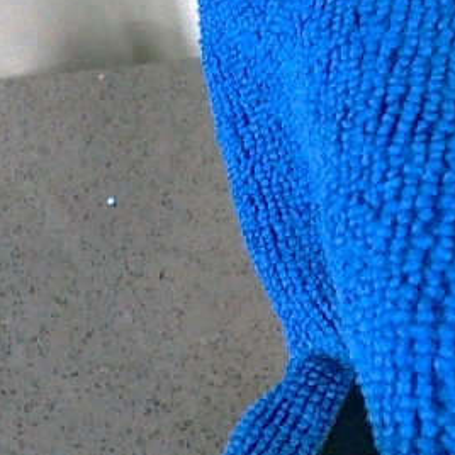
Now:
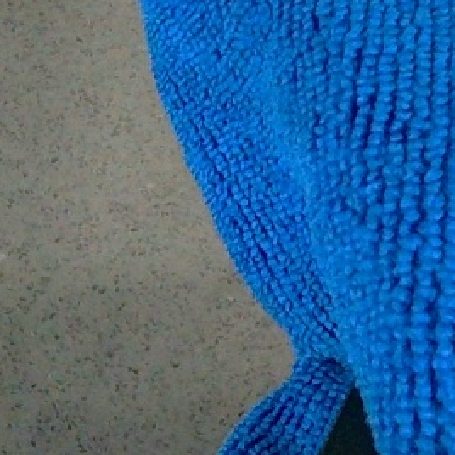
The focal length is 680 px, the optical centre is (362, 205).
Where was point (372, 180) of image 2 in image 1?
moved
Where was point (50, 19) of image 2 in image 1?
hidden
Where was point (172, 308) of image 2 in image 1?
out of view
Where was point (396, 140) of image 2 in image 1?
moved
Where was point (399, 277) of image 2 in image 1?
moved
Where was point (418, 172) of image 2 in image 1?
moved
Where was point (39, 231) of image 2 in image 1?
hidden
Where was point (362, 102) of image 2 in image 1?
moved
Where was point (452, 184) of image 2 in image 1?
moved
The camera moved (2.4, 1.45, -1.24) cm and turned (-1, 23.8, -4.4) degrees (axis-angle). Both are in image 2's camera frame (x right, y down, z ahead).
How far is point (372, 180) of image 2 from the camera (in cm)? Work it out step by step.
Same point in image 1: it moved, so can't triangulate
Depth ~ 7.4 cm
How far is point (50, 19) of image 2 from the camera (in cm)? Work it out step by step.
Same point in image 1: hidden, so can't triangulate
Depth ~ 42.3 cm
